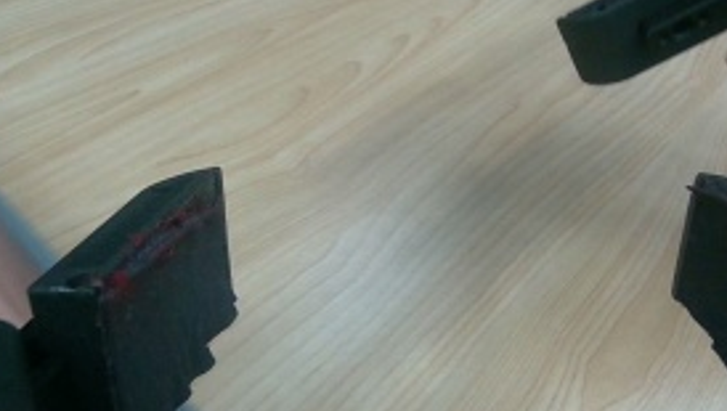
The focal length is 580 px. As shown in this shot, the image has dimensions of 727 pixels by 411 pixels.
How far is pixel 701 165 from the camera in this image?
0.330 metres

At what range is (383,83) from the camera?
357 mm

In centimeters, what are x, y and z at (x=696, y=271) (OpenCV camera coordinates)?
(5.4, 1.1, 9.0)

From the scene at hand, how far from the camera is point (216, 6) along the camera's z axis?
1.314 feet

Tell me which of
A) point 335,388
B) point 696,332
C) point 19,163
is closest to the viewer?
point 335,388

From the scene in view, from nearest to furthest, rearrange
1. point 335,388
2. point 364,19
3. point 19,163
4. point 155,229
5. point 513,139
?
point 155,229 → point 335,388 → point 19,163 → point 513,139 → point 364,19

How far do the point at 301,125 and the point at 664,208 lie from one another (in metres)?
0.206

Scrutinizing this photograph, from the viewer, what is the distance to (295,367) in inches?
9.17

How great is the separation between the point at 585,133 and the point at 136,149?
0.254 m

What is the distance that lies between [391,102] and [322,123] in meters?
0.046

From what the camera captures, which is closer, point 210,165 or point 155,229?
point 155,229

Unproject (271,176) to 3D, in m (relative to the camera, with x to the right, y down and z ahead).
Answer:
(-0.046, -0.015, 0.299)

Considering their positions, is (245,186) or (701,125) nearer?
(245,186)

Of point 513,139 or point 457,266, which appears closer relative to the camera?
point 457,266

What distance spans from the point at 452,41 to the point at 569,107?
0.094 m

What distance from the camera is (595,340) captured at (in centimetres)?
24.9

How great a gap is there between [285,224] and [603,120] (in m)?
0.210

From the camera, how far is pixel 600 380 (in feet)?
0.777

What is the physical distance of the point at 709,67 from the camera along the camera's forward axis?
1.318 ft

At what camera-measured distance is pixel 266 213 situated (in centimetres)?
28.3

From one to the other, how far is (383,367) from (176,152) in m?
0.157

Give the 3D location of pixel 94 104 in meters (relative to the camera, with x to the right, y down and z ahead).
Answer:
(-0.148, -0.056, 0.325)

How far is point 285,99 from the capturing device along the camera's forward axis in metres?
0.339
